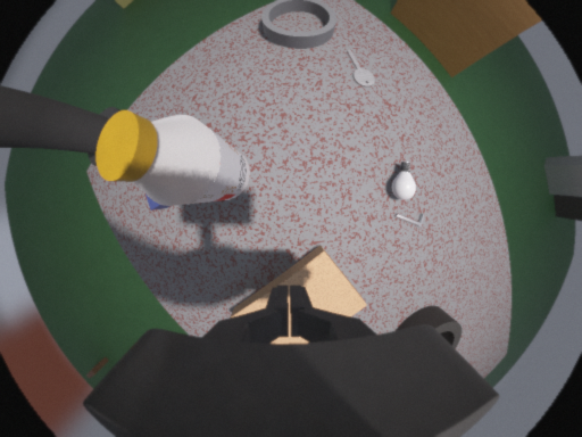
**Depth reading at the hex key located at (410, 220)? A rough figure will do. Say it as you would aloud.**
twenty centimetres

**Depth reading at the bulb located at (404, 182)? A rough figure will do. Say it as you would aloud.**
eighteen centimetres

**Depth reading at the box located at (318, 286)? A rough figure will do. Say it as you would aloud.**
nineteen centimetres

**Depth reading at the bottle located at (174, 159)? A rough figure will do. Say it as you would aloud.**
eight centimetres

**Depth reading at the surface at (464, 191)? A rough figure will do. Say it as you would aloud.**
twenty centimetres

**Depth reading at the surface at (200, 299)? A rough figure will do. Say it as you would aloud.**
twenty-two centimetres

